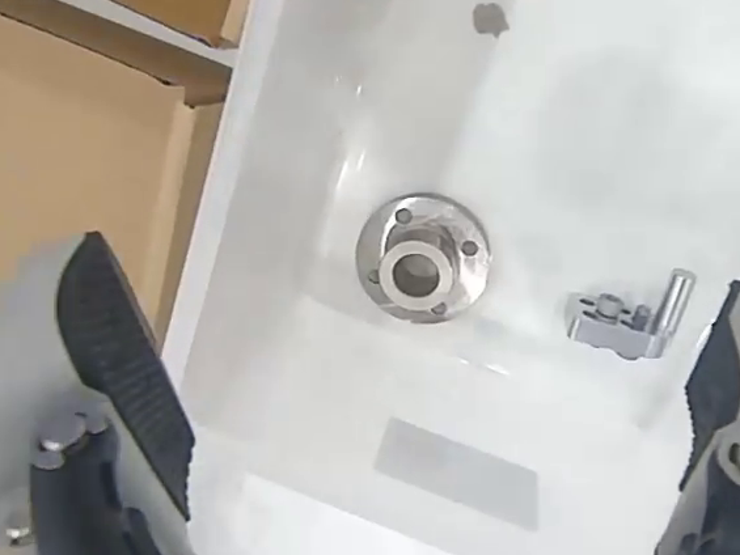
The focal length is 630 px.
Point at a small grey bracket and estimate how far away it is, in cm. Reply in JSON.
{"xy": [630, 320], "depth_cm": 26.2}
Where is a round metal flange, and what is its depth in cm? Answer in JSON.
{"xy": [425, 258], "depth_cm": 26.2}
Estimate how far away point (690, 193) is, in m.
0.241
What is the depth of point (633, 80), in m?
0.231
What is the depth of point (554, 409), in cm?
28.2
